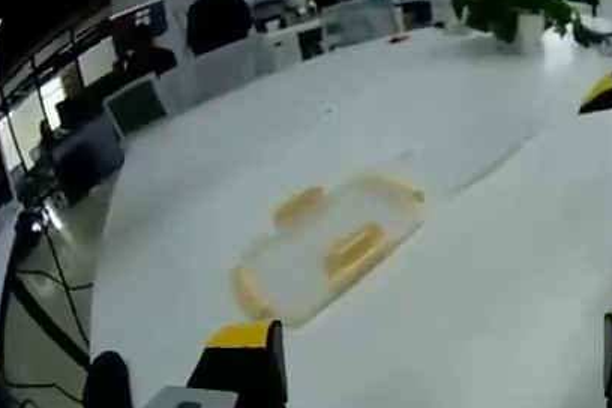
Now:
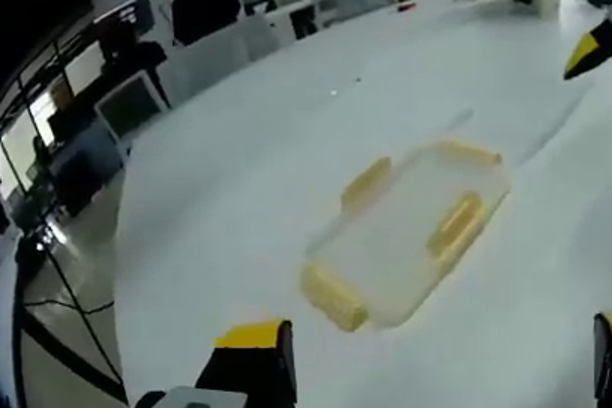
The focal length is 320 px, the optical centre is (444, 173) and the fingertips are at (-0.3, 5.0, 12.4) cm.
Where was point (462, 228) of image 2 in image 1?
[360, 254]
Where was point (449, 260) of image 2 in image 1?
[344, 280]
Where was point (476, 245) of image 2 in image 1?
[377, 269]
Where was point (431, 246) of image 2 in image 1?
[327, 267]
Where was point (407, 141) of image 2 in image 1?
[350, 172]
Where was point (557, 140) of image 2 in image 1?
[484, 181]
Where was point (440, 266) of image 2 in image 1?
[335, 285]
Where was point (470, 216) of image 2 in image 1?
[369, 244]
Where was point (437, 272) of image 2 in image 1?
[333, 289]
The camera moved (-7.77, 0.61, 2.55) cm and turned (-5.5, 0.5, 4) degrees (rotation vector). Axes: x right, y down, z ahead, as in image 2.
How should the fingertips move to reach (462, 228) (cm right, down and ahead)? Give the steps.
Same point in image 1: (360, 254)
Lens distortion: small
With the camera's turn undone = (360, 254) rotated by (5.5, -0.5, -4) degrees = (363, 228)
Shift in x = 363 - 462 = -99 px
Pixels from centre = 363 - 444 = -81 px
Depth = (focal length × move right - pixels from centre × move ahead) / shift = (320 × (-7.77) - (-81) × 2.55) / (-99) = (-2486.4 - (-206.55)) / (-99) = -2279.85 / (-99) = 23.0 cm
Right of the camera = (x - centre x) × depth / focal length = (462 - 444) × 23.0 / 320 = 1.3 cm
Down from the camera = (y - centre y) × depth / focal length = (228 - 173) × 23.0 / 320 = 4.0 cm
From the fingertips = (right, down, depth) - fingertips = (1.3, 4.0, 23.0) - (-0.3, 5.0, 12.4) = (1.6, -1.0, 10.6) cm
Between the fingers? no
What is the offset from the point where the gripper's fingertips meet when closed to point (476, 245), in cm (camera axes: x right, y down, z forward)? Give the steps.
Same point in image 1: (377, 269)
Lens distortion: small
With the camera's turn undone = (377, 269) rotated by (5.5, -0.5, -4) degrees = (381, 241)
Shift in x = 381 - 476 = -95 px
Pixels from centre = 381 - 444 = -63 px
Depth = (focal length × move right - pixels from centre × move ahead) / shift = (320 × (-7.77) - (-63) × 2.55) / (-95) = (-2486.4 - (-160.65)) / (-95) = -2325.75 / (-95) = 24.5 cm
Right of the camera = (x - centre x) × depth / focal length = (476 - 444) × 24.5 / 320 = 2.5 cm
Down from the camera = (y - centre y) × depth / focal length = (245 - 173) × 24.5 / 320 = 5.5 cm
From the fingertips = (right, down, depth) - fingertips = (2.5, 5.5, 24.5) - (-0.3, 5.0, 12.4) = (2.8, 0.5, 12.1) cm
Between the fingers? no
